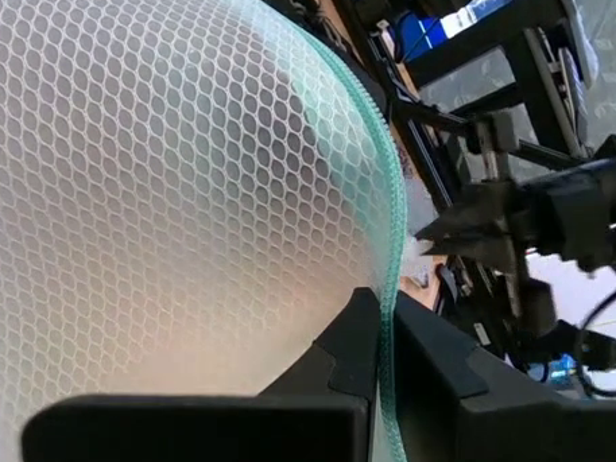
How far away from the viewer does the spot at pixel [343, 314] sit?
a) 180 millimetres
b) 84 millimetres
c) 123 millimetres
b
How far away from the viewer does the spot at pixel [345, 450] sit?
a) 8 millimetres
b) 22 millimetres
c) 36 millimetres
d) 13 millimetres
c
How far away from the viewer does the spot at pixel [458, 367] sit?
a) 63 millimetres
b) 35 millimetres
a
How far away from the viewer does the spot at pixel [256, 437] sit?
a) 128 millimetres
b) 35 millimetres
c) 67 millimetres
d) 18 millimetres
b
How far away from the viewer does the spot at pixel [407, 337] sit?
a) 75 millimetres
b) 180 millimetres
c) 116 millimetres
a
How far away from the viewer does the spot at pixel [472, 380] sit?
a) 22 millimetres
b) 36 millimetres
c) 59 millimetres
c
